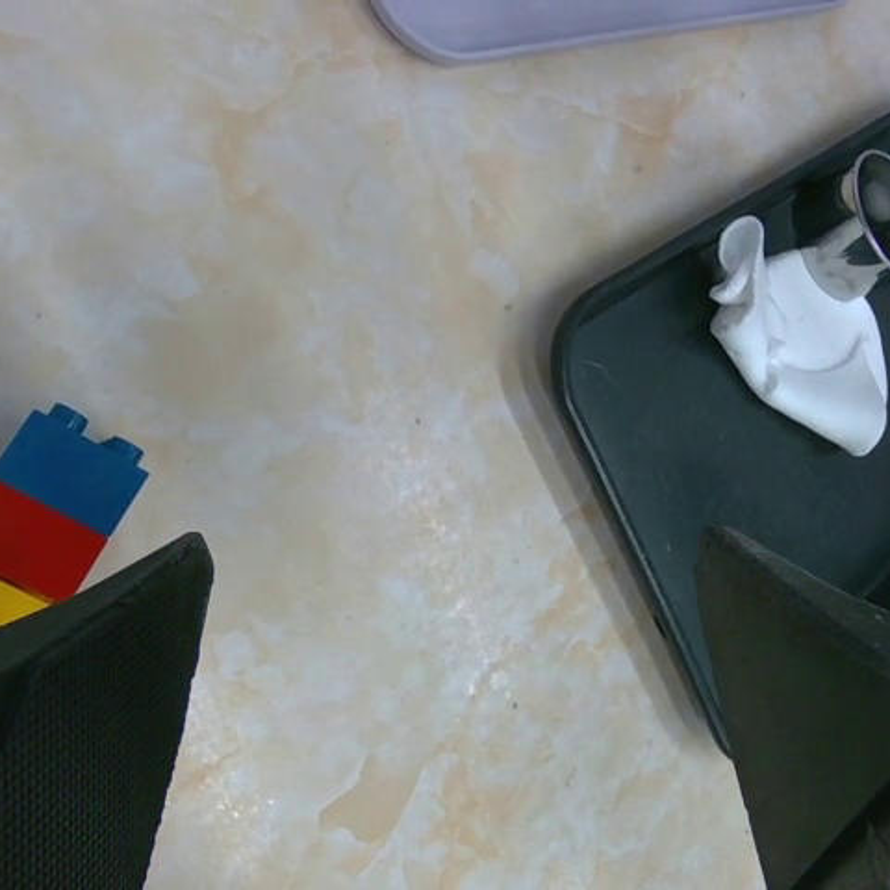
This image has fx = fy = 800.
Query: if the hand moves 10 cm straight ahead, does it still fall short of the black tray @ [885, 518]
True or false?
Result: True.
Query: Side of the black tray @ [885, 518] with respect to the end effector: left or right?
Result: Right.
